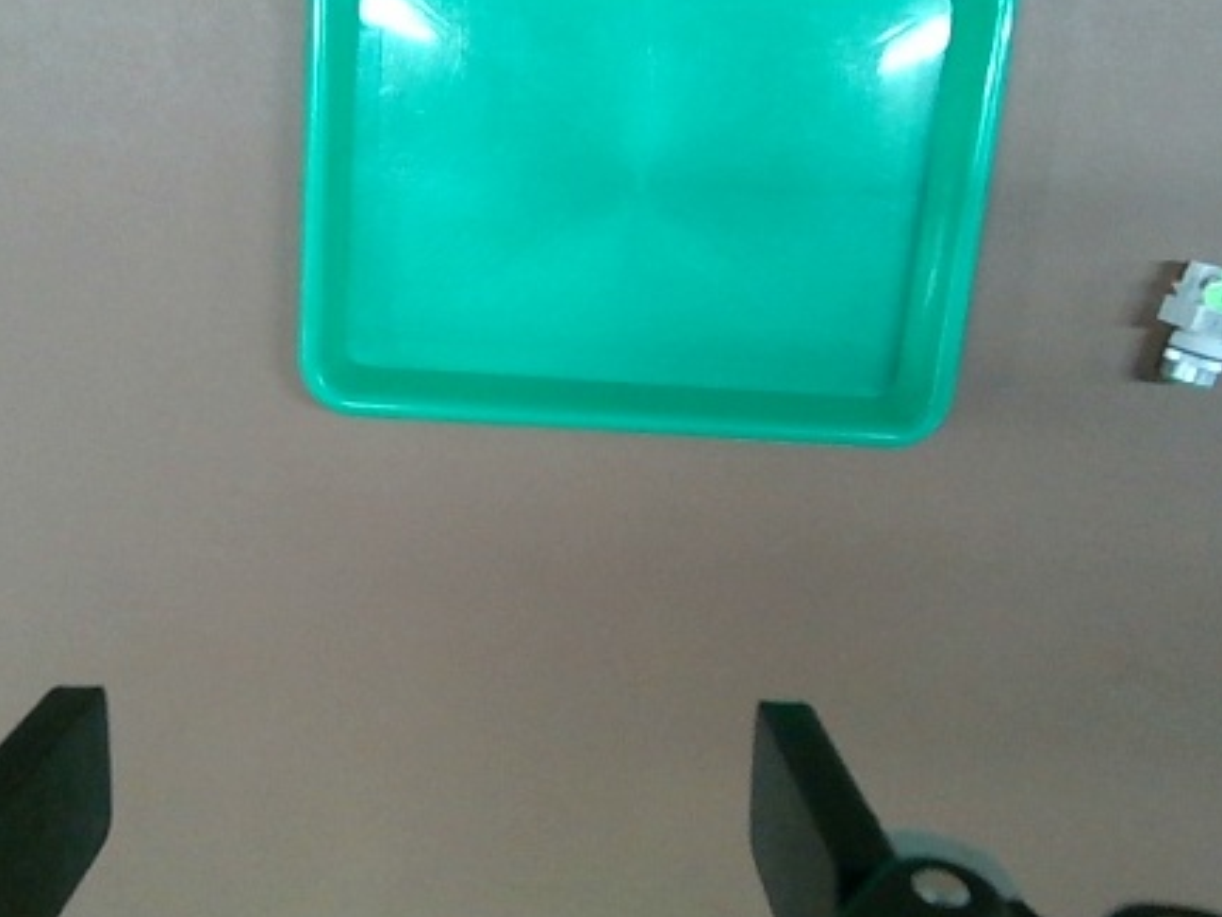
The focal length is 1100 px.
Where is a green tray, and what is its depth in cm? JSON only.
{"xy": [649, 168], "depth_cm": 55.9}
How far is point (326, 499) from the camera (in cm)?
60.0
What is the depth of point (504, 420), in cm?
57.3
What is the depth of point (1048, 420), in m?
0.60
